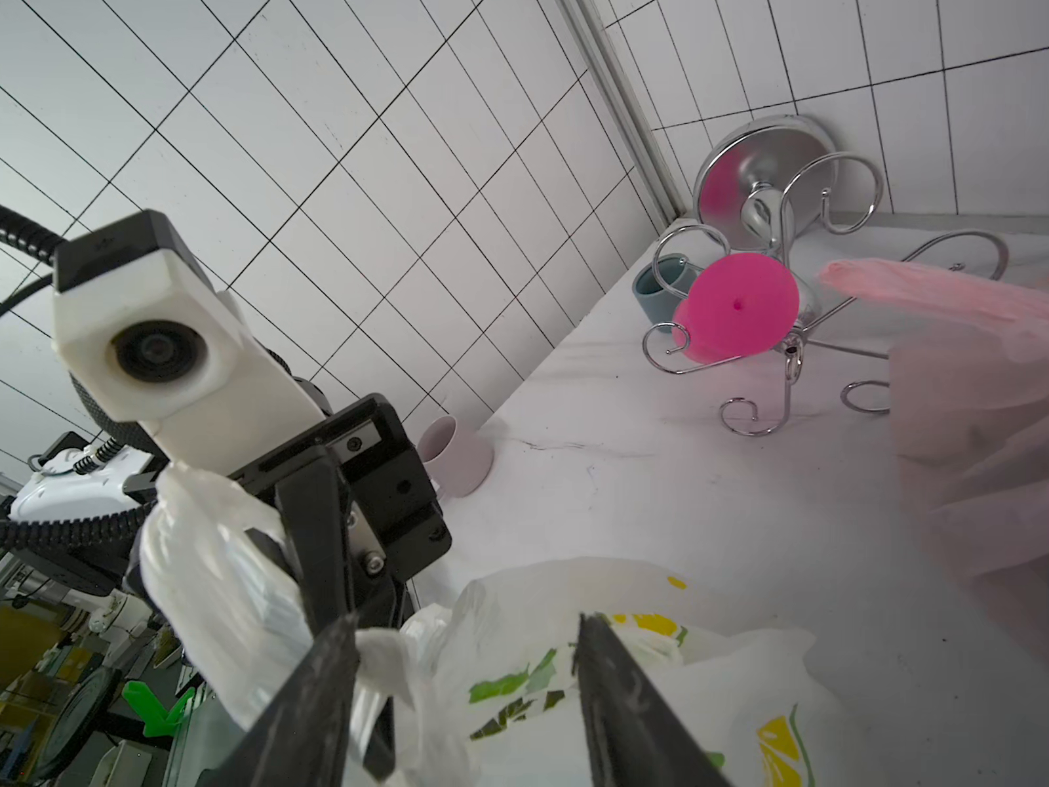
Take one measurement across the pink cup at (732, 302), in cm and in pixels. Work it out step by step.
Actual span: about 7.7 cm
Opposite edges: (722, 257), (746, 356)
Span in pixels = sqrt((746 - 722)^2 + (356 - 257)^2) = 102 px
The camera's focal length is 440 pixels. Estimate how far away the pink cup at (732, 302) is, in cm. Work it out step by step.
Depth = focal length * actual span / span in pixels = 440 * 7.7 / 102 = 33.2 cm
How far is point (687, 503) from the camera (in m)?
0.463
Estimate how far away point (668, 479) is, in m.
0.494
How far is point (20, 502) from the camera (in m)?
0.363
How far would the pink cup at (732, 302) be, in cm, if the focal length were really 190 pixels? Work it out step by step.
Depth = focal length * actual span / span in pixels = 190 * 7.7 / 102 = 14.3 cm
